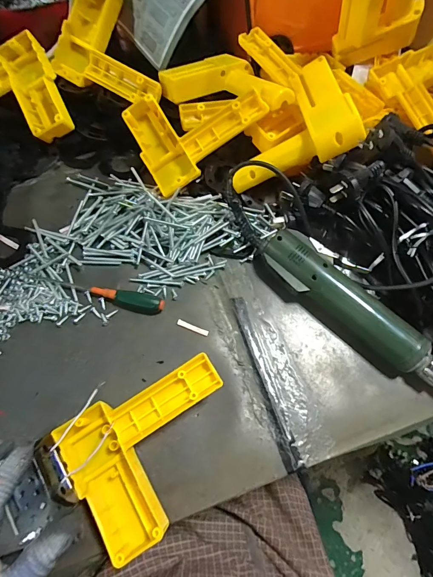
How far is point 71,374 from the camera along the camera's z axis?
327 millimetres

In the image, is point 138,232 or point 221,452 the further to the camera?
point 138,232

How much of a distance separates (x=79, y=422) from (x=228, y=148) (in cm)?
33.5

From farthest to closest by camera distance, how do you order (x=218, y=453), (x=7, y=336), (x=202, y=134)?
(x=202, y=134), (x=7, y=336), (x=218, y=453)

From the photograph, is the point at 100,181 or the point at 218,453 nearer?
the point at 218,453

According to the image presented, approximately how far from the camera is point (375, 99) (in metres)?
0.44

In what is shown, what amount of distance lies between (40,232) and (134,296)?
137mm

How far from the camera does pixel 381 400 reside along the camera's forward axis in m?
0.33

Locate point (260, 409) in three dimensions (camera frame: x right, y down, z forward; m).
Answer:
(0.042, 0.115, 0.323)

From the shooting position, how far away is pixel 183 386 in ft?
0.99

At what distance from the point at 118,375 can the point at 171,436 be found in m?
0.08

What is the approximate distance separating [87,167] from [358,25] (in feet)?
1.27

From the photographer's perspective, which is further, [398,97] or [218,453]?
[398,97]

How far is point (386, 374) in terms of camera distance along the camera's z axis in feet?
1.12

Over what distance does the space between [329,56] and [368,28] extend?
0.213ft

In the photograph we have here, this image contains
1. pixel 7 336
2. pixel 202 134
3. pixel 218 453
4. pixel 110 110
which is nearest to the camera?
pixel 218 453

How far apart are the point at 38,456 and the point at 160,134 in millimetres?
348

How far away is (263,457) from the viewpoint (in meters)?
0.31

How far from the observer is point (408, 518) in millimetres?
928

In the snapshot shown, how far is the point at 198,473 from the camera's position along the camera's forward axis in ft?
0.99

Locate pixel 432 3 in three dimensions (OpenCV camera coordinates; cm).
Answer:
(29.9, -39.5, 47.0)

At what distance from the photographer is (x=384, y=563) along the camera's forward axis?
3.013 feet

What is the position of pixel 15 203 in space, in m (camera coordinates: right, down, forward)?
(-0.241, -0.102, 0.409)
